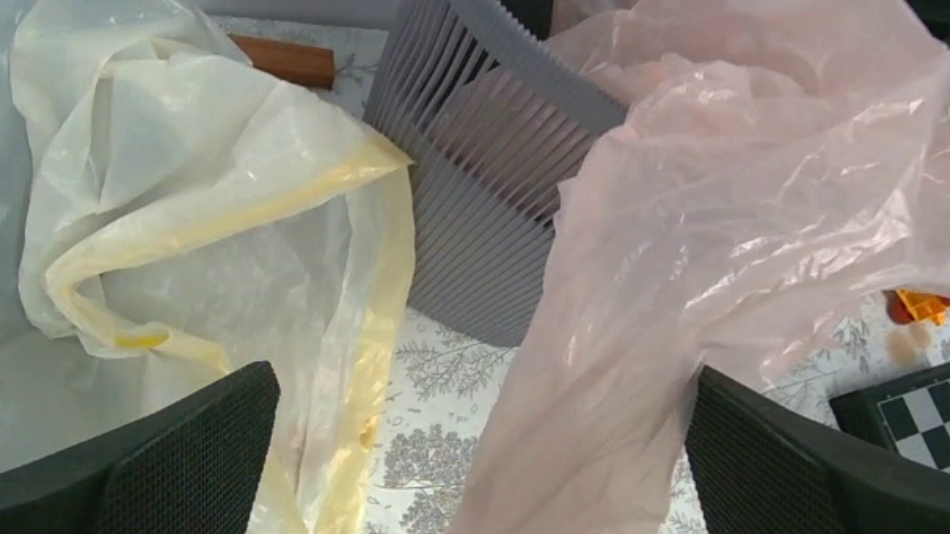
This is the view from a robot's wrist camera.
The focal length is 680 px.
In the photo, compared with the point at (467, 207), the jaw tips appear lower.
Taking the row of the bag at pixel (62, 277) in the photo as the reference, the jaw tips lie below it.
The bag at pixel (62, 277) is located 27.8 cm from the end effector's fingertips.
